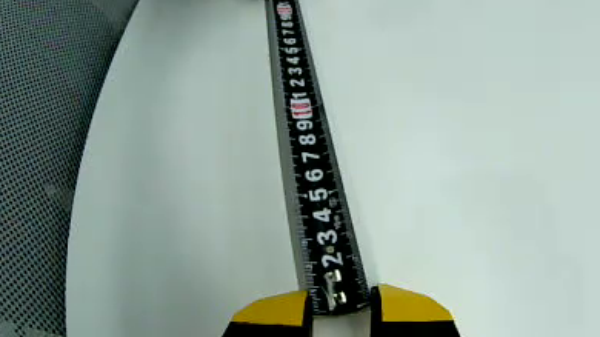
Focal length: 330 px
Would you mind estimating how wide the tape measure is? Reply in plain English.
Answer:
The width across the tape measure works out to 0.025 meters.
At what distance from the camera does the tape measure appear? Reply in plain English.
Answer:
The camera is separated from the tape measure by 0.127 meters.
